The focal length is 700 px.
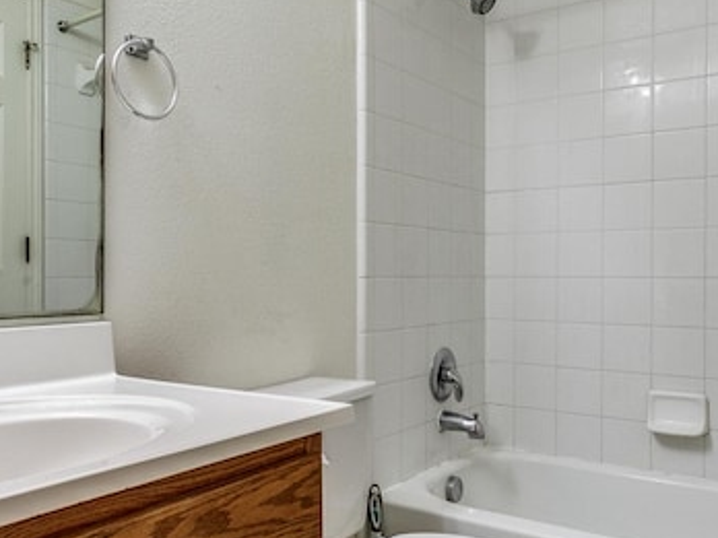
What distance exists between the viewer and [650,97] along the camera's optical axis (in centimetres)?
224

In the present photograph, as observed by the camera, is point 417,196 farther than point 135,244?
Yes

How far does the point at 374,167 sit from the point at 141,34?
0.79m

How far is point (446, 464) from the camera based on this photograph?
7.30 ft

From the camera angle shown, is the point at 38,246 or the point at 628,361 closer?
the point at 38,246

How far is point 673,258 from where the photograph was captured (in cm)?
220

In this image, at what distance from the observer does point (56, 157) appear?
1191 millimetres

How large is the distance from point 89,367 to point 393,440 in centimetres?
105

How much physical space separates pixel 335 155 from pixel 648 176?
1.08 metres

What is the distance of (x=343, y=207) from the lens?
6.03ft

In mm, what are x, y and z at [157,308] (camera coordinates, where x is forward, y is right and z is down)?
(1337, -385, 75)

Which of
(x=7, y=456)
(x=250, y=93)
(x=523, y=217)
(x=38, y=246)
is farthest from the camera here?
(x=523, y=217)

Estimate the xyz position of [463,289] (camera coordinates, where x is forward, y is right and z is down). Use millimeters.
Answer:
(2387, 355, 70)

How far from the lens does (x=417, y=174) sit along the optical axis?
214cm

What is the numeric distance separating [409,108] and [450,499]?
1.17 meters

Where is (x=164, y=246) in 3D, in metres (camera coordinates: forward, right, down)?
(1.35, -0.38, -0.04)

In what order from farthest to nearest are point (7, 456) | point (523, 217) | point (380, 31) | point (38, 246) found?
point (523, 217) > point (380, 31) > point (38, 246) > point (7, 456)

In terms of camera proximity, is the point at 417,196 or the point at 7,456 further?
the point at 417,196

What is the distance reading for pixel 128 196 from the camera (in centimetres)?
129

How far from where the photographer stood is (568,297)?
2.38 meters

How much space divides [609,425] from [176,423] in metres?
1.82

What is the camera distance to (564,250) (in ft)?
7.86

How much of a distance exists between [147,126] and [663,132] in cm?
164
